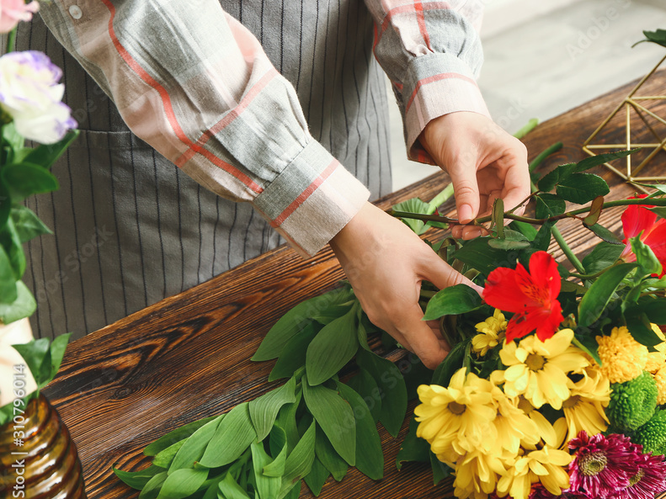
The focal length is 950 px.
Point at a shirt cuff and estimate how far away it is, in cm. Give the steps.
Location: (311, 199)
Endpoints: (280, 234), (341, 164)
Size in pixels = sqrt((341 - 280)**2 + (234 - 164)**2) = 93 px
Actual size ~ 8.6 cm
Distance = focal length * actual size / size in pixels = 950 * 8.6 / 93 = 87.8 cm
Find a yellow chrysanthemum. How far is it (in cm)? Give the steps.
Location: (540, 368)
Endpoints: (494, 383), (583, 354)
Size in pixels = sqrt((583 - 494)**2 + (383 - 354)**2) = 94 px
Actual size ~ 7.1 cm
Distance = focal length * actual size / size in pixels = 950 * 7.1 / 94 = 71.8 cm
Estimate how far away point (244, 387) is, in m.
0.897
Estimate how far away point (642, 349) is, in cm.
71.8
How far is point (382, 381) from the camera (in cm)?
87.4
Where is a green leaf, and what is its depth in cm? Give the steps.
Location: (297, 322)
Endpoints: (252, 358), (348, 287)
Size in pixels = sqrt((348 - 252)**2 + (358 - 287)**2) = 119 px
Actual size ~ 11.8 cm
Distance = focal length * actual size / size in pixels = 950 * 11.8 / 119 = 94.2 cm
